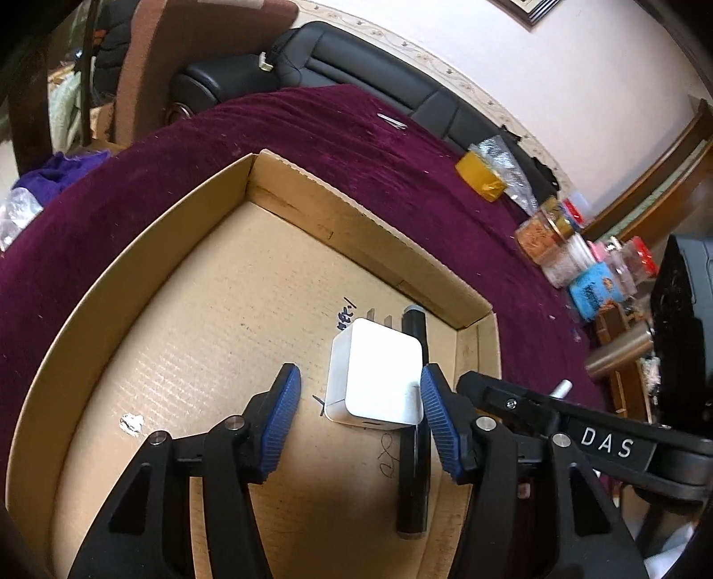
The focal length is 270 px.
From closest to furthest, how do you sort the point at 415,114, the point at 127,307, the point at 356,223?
the point at 127,307 → the point at 356,223 → the point at 415,114

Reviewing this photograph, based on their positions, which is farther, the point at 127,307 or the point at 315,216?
the point at 315,216

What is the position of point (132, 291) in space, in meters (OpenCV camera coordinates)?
(-0.094, -0.004, 0.086)

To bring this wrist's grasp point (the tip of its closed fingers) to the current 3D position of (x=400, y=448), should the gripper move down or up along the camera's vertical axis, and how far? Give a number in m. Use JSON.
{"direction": "down", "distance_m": 0.045}

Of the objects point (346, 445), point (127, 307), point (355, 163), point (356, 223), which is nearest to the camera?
point (127, 307)

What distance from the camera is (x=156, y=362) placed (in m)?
0.094

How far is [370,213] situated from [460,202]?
0.851 feet

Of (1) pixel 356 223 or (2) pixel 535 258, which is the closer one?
(1) pixel 356 223

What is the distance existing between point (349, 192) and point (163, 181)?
155 millimetres

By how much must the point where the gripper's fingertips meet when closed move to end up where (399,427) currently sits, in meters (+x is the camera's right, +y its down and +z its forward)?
(0.021, 0.029, -0.004)

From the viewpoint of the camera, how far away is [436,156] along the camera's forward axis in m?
0.438

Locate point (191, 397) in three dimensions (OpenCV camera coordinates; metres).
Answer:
(-0.071, 0.041, 0.097)

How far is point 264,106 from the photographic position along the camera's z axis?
0.232m

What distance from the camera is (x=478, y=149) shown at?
107.6 cm

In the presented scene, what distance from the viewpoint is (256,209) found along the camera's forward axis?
164 millimetres

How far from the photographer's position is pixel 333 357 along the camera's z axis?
13.8 centimetres

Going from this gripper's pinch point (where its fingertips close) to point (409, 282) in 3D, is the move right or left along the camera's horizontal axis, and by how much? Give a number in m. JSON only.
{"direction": "right", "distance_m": 0.035}

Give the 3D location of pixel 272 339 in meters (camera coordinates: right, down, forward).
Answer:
(-0.042, 0.019, 0.130)

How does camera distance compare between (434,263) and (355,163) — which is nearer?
(434,263)

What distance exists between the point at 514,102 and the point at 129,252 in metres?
1.745

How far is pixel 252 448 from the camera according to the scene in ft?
0.228

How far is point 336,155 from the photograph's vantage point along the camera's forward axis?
0.253 meters

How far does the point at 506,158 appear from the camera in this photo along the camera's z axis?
1.070 m

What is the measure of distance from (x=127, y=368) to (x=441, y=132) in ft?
4.648

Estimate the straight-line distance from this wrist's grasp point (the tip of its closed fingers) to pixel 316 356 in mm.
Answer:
23

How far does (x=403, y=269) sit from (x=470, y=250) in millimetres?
163

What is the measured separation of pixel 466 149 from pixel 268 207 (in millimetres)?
1324
